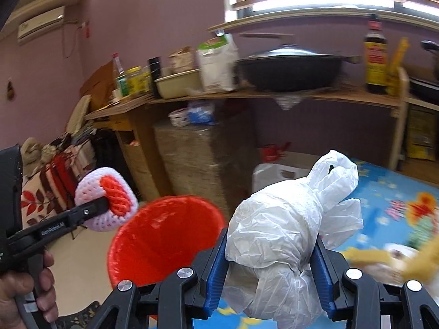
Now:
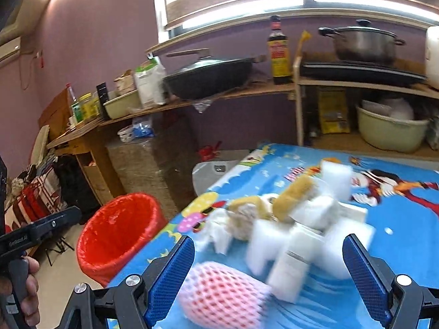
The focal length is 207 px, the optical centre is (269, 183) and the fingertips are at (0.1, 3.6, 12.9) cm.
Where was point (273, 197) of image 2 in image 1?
[397, 251]
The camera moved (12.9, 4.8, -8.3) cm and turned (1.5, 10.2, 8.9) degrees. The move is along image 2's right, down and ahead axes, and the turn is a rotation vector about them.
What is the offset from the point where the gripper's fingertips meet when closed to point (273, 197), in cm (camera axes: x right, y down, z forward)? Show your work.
Match in image 1: (397, 251)
Lens distortion: too large to triangulate
Depth ≈ 33.2 cm
Right of the camera = (x - centre x) × depth / focal length = (273 - 269) × 33.2 / 207 = 0.6 cm
Down from the camera = (y - centre y) × depth / focal length = (197 - 183) × 33.2 / 207 = 2.2 cm
Offset = (right, down, depth) - fingertips = (0.6, 2.2, 33.2) - (0.1, 3.6, 12.9) = (0.5, -1.4, 20.3) cm
Between the fingers? no
